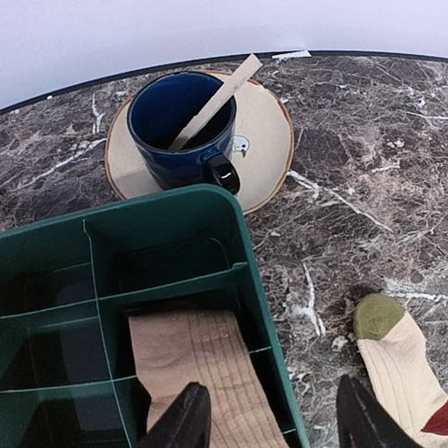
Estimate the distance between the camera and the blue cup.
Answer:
It's roughly 272 mm from the lens.
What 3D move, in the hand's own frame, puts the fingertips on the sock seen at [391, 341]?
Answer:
In the gripper's frame, the offset from the fingertips to the sock seen at [391, 341] is 115 mm right, 126 mm down and 145 mm forward.
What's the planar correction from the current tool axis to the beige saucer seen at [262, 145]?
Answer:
Shift 6 mm left and 27 mm up.
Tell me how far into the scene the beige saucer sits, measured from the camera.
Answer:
Around 332 mm.
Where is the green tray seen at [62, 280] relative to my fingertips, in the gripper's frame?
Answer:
The gripper should go 201 mm left, 72 mm down and 159 mm forward.
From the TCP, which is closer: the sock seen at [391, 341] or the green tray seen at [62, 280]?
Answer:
Go with the sock.
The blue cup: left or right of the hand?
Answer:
From what I can see, left.
